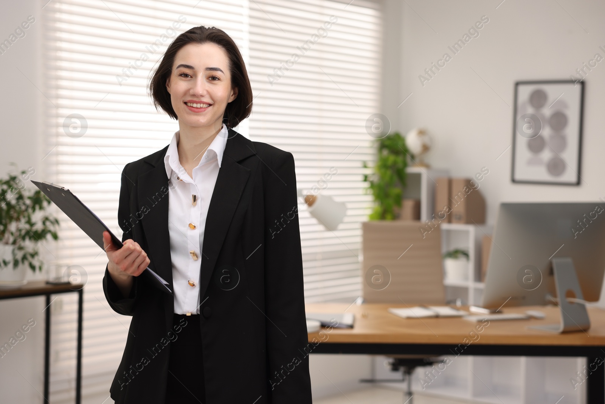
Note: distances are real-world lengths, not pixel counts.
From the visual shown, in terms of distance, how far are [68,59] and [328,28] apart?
2.22 metres

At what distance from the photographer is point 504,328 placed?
2615mm

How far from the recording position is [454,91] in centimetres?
476

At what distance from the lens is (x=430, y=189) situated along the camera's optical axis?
470 cm

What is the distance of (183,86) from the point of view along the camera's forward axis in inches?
55.0

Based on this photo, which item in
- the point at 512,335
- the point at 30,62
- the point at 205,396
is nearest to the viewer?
the point at 205,396

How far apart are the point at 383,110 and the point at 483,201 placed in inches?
48.9

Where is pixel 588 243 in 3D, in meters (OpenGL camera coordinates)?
(1.31, -0.19, -2.57)

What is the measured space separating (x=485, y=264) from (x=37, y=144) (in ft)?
10.6

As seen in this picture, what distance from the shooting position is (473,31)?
462cm

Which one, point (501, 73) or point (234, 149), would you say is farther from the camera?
point (501, 73)

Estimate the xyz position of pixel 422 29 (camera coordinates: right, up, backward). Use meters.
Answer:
(1.07, 1.54, -4.99)

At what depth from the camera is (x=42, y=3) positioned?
3.07 m

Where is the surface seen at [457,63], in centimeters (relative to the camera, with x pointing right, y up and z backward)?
(131, 117, -473)

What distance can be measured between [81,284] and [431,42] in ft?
11.6

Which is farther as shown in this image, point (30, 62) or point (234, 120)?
point (30, 62)

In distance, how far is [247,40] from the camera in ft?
13.4

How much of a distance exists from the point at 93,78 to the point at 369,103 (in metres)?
2.51

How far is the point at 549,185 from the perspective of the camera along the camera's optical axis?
426cm

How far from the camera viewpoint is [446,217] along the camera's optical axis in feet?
14.9

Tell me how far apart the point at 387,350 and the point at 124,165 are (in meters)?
1.98

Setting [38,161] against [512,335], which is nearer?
[512,335]

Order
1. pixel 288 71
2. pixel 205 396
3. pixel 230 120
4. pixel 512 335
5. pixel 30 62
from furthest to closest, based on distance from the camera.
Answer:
pixel 288 71, pixel 30 62, pixel 512 335, pixel 230 120, pixel 205 396
